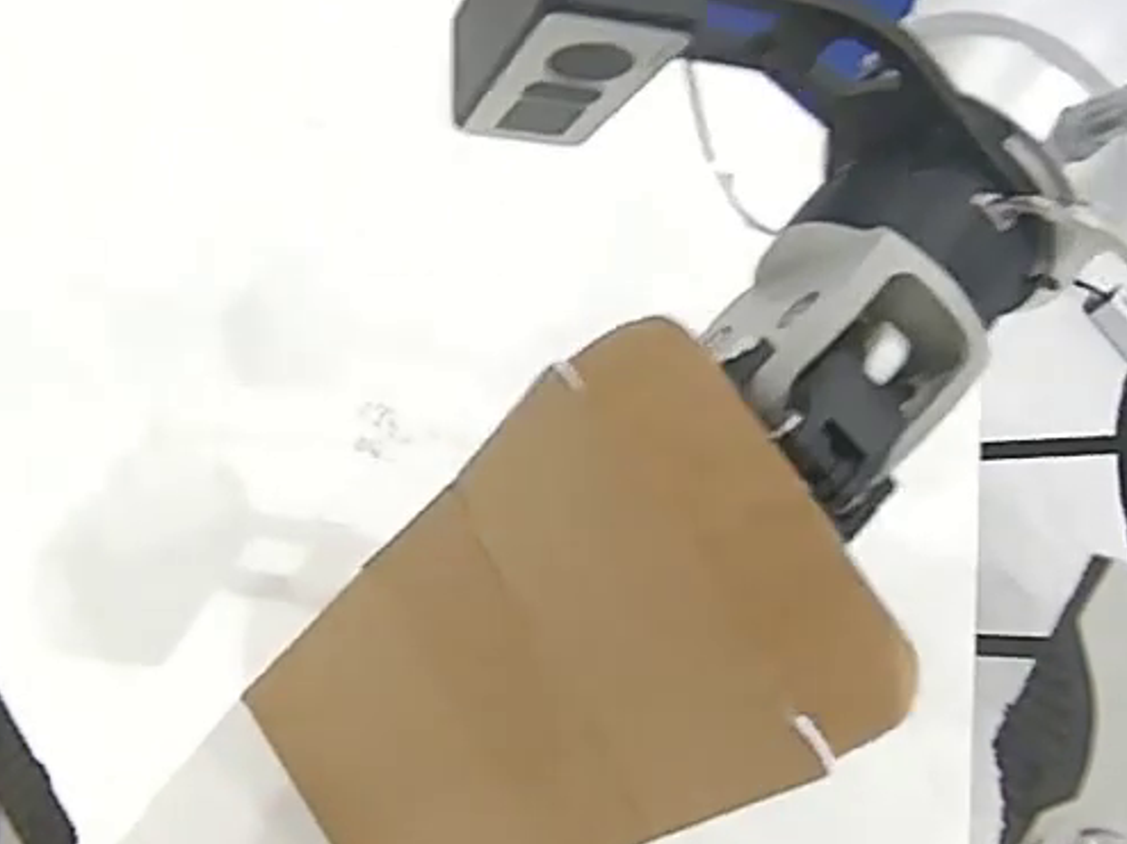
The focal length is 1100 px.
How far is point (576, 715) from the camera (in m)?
0.205
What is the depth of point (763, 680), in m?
0.171
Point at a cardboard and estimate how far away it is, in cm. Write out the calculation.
Pixel: (589, 655)
Opposite edges: (445, 490), (675, 828)
Apparent span = sqrt((675 - 445)^2 + (828 - 490)^2) = 409 px
Actual span ≈ 7.5 cm
Depth = focal length * actual span / apparent span = 1100 * 7.5 / 409 = 20.2 cm
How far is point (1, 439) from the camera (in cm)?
29.3
